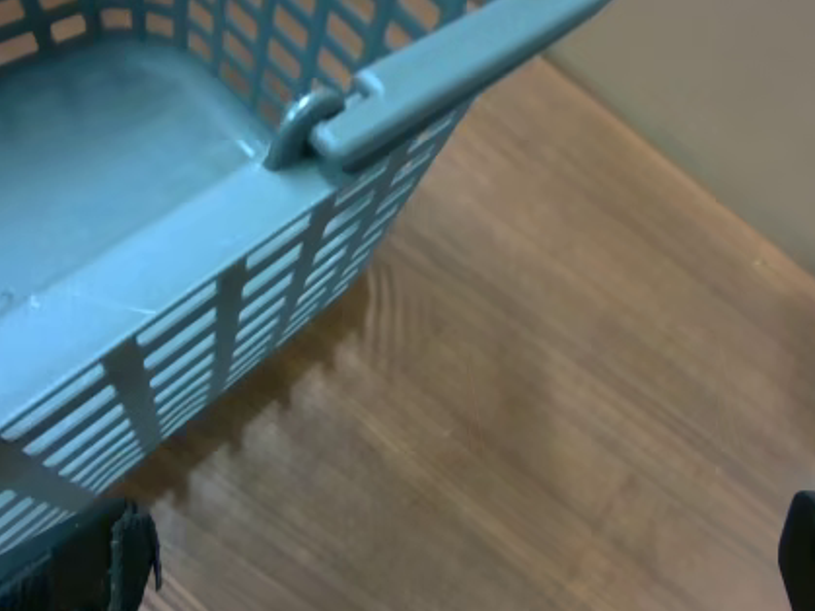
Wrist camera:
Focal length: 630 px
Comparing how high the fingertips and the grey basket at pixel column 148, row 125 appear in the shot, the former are lower.
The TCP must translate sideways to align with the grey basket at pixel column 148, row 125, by 20.2 cm to the left.
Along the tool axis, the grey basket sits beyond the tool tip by 33.5 cm.
